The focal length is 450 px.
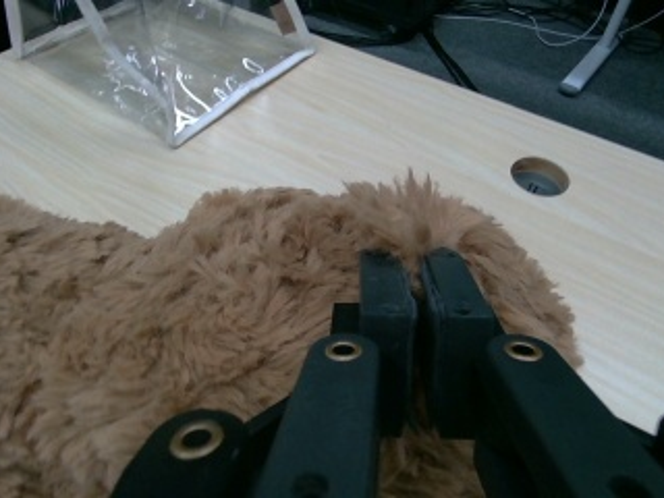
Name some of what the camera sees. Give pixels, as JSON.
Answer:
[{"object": "teddy bear", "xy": [185, 343]}]

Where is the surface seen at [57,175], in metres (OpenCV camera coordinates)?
(-0.225, -0.061, 0.387)

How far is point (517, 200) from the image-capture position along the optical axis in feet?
1.17

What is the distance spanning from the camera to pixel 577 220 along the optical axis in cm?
34.2

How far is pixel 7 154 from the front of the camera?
40.5cm

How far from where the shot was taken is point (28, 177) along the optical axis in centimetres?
38.6

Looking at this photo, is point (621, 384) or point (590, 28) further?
point (590, 28)

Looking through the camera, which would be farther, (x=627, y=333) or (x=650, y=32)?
(x=650, y=32)

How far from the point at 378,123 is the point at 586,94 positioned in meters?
1.45

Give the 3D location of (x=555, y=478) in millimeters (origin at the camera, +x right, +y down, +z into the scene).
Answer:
(24, 25, 47)

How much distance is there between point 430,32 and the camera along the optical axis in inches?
70.88

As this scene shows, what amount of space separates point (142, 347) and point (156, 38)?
20.23 inches

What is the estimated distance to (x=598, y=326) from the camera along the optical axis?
28.5 centimetres

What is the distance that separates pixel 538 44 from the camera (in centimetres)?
173.8

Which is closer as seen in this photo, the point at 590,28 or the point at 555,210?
the point at 555,210

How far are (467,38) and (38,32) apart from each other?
164.4cm

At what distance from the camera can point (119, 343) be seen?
113 mm

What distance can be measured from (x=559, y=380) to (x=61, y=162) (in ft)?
1.42
